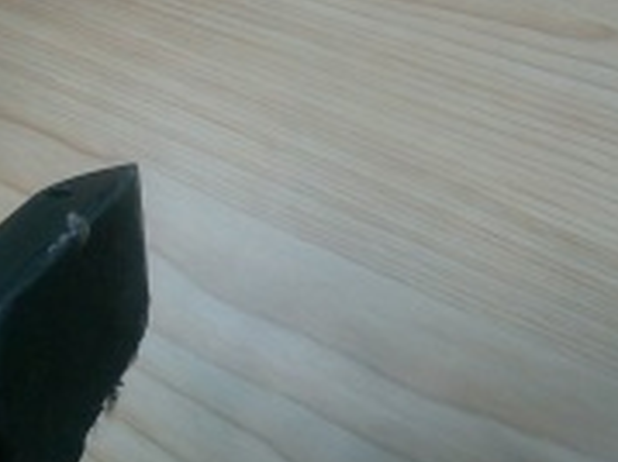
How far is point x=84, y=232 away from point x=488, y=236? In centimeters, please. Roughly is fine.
9

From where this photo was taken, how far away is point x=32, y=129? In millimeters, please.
176

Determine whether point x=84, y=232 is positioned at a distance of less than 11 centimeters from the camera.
yes

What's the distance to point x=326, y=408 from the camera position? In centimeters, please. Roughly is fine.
13

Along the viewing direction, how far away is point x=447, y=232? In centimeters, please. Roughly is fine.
15

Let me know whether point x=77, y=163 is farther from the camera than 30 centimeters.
no

